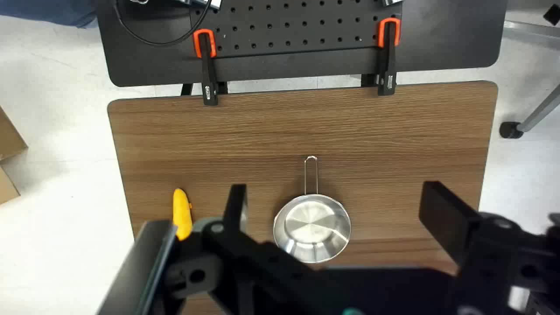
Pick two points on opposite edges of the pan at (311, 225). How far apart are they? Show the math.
Physical size ≈ 11.7 cm
Opposite edges: (291, 199), (351, 231)
Size in pixels = √((351 − 291)² + (231 − 199)²) = 68 px
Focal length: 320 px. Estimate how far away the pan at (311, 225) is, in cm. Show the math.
Depth = focal length × physical size ÷ size in pixels = 320 × 11.7 ÷ 68 = 55.1 cm
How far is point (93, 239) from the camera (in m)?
1.439
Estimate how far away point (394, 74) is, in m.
0.448
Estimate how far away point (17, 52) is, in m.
1.163
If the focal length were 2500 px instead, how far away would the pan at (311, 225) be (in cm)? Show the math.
Depth = focal length × physical size ÷ size in pixels = 2500 × 11.7 ÷ 68 = 430.1 cm
